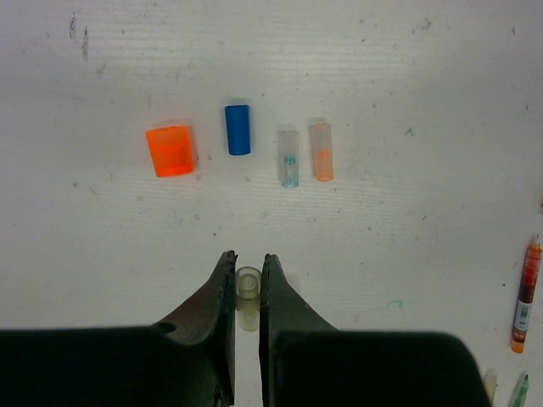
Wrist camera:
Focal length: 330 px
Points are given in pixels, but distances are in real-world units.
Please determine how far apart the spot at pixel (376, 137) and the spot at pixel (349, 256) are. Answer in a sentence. The real-world distance between the spot at pixel (376, 137) and the spot at pixel (349, 256) is approximately 9.5 centimeters.
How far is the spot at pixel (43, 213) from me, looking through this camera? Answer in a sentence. The image puts the spot at pixel (43, 213) at a depth of 23.2 centimeters.
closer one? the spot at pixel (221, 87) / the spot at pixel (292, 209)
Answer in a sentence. Of the spot at pixel (221, 87) and the spot at pixel (292, 209), the shallower in depth is the spot at pixel (221, 87).
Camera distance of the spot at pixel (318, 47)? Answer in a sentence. The spot at pixel (318, 47) sits 20.9 centimeters from the camera.
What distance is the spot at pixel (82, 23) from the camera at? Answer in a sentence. Measured from the camera, the spot at pixel (82, 23) is 19.4 centimeters away.
